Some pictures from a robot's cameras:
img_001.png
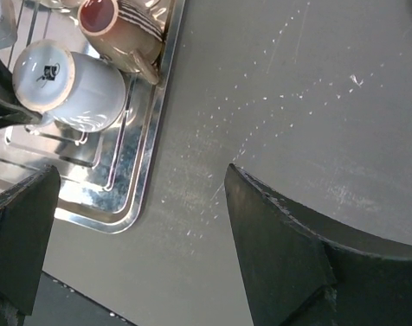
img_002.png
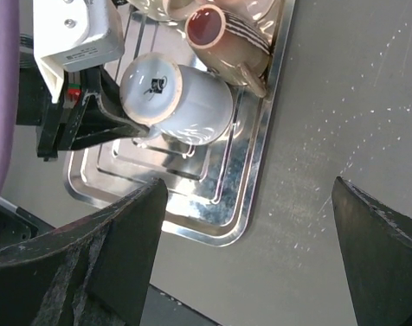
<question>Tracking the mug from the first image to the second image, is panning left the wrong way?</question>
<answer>yes</answer>
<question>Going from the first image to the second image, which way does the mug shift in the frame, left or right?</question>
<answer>right</answer>
